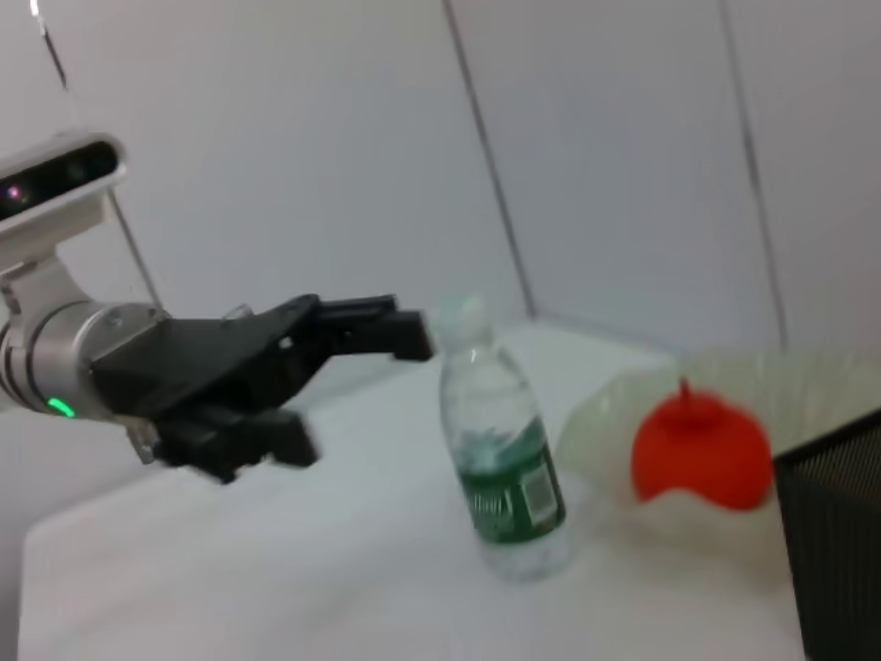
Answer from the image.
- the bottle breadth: 5.6 cm
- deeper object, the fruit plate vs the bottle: the fruit plate
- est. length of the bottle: 17.6 cm
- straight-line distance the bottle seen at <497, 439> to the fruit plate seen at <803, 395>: 23.2 cm
